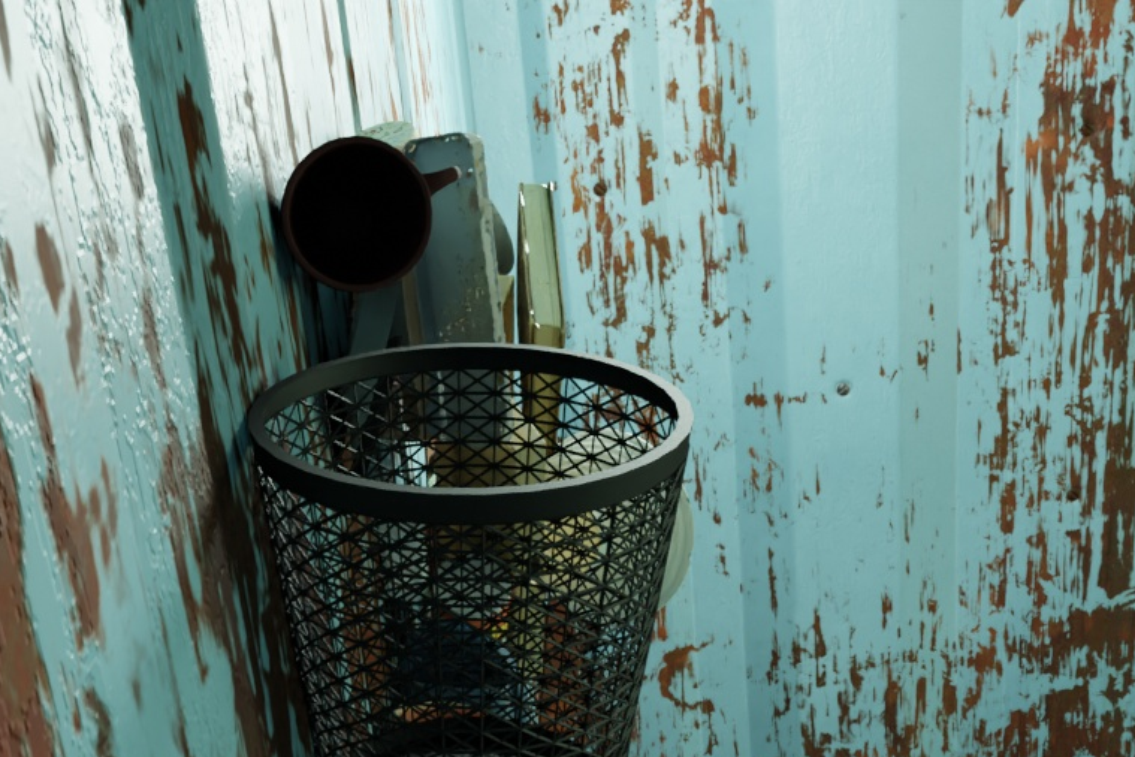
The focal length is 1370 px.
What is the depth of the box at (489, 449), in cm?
115.5
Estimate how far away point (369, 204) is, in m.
0.776
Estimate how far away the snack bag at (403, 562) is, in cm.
111.0
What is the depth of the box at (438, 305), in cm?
98.7
